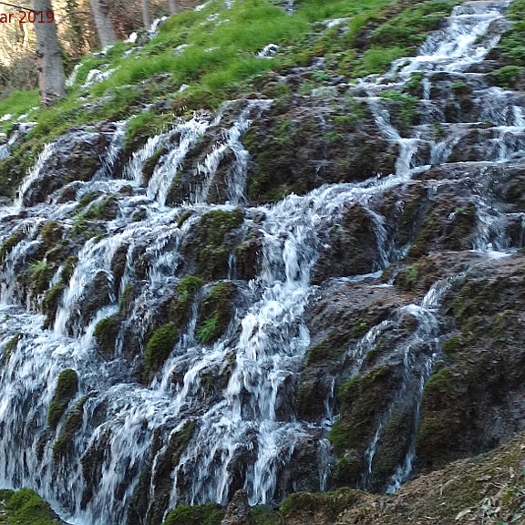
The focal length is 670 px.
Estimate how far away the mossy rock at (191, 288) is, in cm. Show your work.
Edge pixels: (196, 276), (179, 301)
Physical size: about 28.6 cm
Size in the image = sqrt((196 - 179)^2 + (301 - 276)^2) = 30 px
Distance from the camera = focal length * physical size / size in the image = 670 * 28.6 / 30 = 638.7 cm
